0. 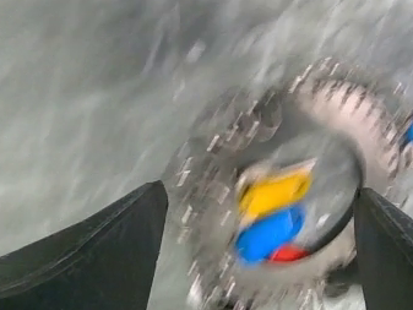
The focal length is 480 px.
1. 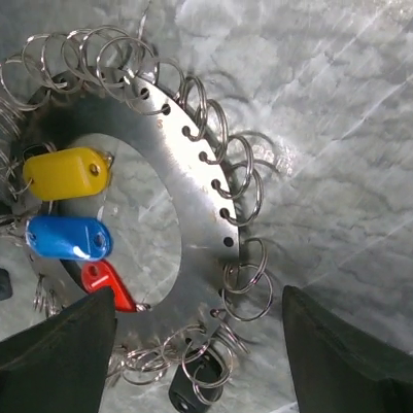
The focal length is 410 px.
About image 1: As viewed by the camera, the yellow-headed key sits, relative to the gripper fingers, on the left.
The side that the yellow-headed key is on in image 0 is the right.
